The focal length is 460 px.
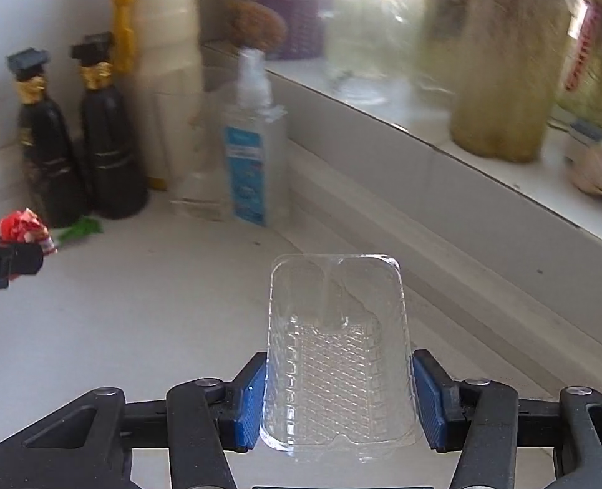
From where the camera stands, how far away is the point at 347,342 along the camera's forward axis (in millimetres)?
131

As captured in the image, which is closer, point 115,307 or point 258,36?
point 115,307

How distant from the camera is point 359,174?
31.2 cm

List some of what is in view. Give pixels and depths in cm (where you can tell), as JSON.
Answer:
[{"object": "clear plastic tray", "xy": [338, 349]}, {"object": "sill", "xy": [531, 193], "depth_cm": 21.6}]

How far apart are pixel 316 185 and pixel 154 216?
0.483 ft

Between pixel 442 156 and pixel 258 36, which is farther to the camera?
pixel 258 36

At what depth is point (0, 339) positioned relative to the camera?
0.903 feet

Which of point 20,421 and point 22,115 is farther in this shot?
point 22,115

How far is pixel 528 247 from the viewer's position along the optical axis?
0.222m

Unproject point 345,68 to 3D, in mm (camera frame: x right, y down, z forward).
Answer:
(32, -135, 340)

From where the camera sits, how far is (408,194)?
28.1cm

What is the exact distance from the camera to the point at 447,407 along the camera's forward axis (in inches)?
3.55

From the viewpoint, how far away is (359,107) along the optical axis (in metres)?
0.293

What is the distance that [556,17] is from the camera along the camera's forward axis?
0.611 ft

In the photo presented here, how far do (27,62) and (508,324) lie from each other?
1.230ft

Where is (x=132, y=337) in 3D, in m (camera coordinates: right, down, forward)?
(-0.110, 0.059, 0.285)

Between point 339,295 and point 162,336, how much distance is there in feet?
0.595

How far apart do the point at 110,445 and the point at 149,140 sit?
34.0 cm
